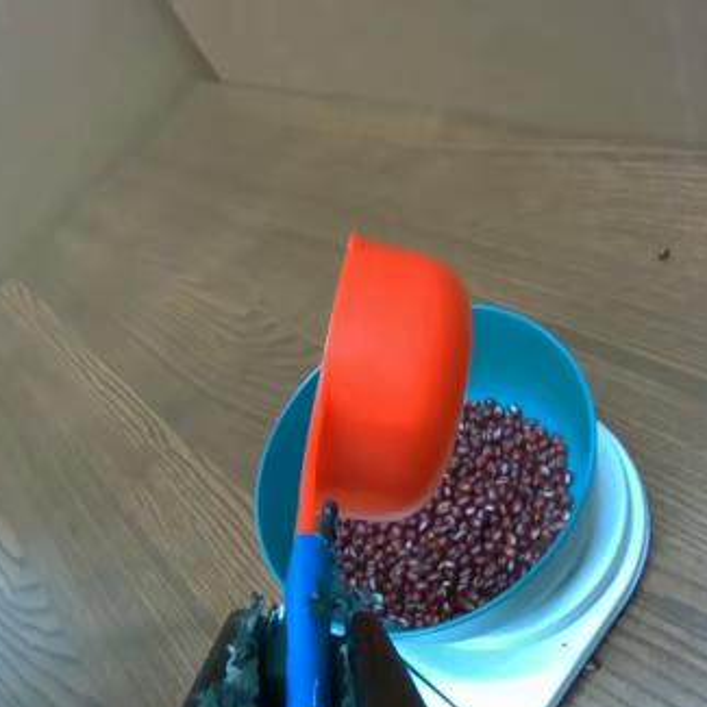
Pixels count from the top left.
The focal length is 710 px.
> To aim straight at the small white scale at <494, 677>, how far up or down in the tool frame should the gripper travel?
Jog 0.187 m down.
> How far does the small white scale at <494, 677> sit to either side of the jaws?
Should be 0.077 m to the right.
> How far off is the scoop at <399, 346> from the fingertips in each gripper direction?
Go 0.014 m to the right, 0.020 m up and 0.059 m forward.
